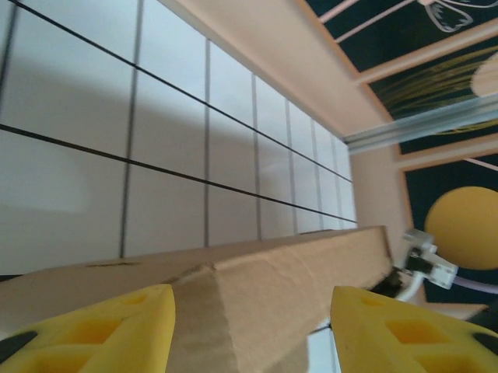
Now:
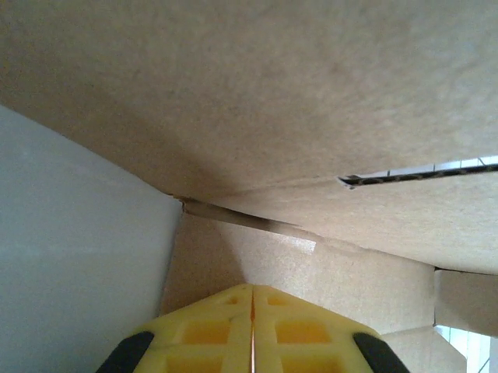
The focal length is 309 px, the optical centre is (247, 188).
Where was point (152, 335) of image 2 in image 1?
on the gripper
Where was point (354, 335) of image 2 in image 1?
on the gripper
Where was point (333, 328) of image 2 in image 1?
on the gripper
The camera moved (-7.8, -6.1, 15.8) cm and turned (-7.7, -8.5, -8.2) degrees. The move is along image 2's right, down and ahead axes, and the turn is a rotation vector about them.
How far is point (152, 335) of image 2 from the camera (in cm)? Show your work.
Same point in image 1: it moves with the camera, so can't triangulate
Depth by eye ≈ 6.4 cm
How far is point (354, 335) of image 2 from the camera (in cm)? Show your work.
Same point in image 1: it moves with the camera, so can't triangulate
Depth by eye ≈ 6.3 cm
